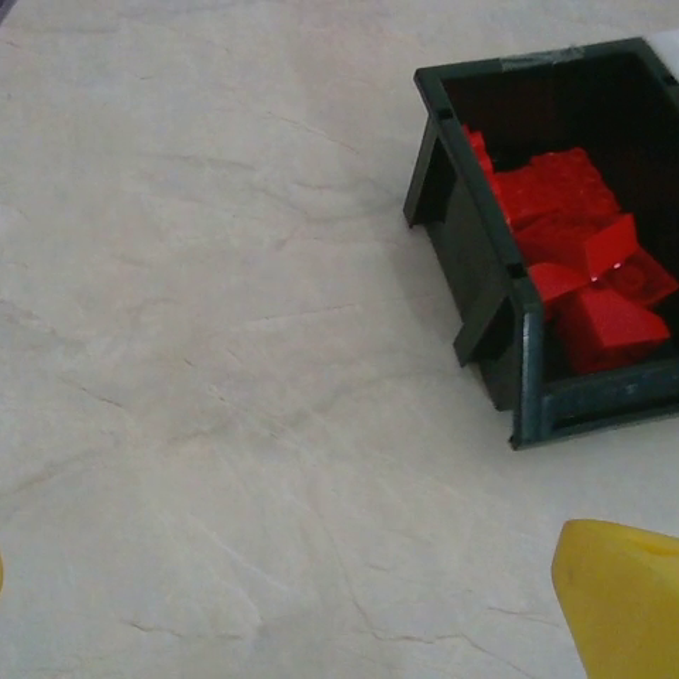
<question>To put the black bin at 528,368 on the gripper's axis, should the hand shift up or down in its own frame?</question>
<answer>Down.</answer>
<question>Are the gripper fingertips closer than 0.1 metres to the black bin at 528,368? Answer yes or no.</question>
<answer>No.</answer>
